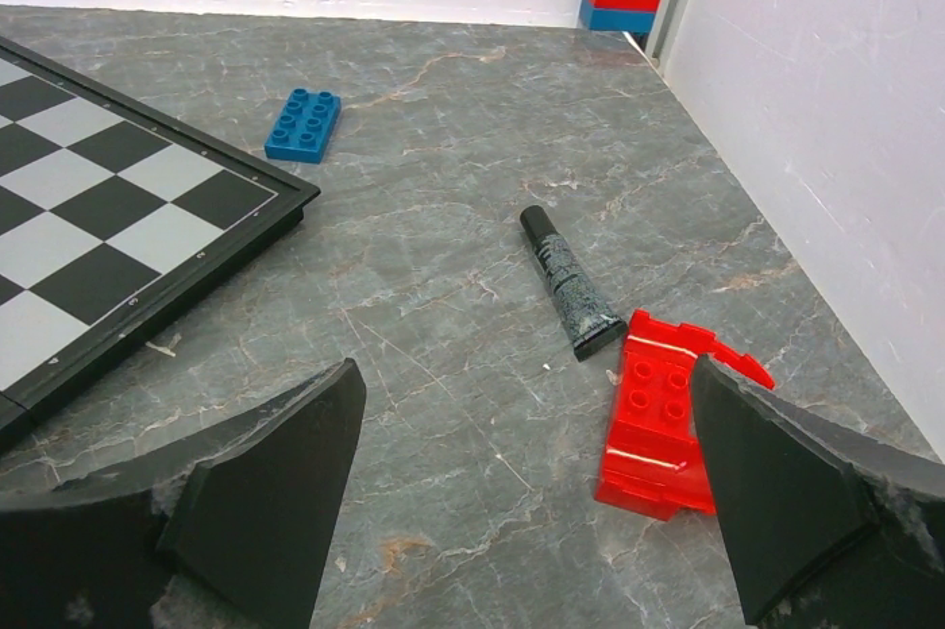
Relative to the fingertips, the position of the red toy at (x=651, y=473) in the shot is lower.
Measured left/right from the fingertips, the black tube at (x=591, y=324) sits 3 centimetres right.
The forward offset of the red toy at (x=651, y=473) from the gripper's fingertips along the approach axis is 2 centimetres.
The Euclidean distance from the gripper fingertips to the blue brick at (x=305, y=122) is 28 centimetres.
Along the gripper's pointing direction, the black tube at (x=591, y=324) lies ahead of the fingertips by 9 centimetres.
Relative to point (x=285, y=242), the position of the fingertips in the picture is lower.
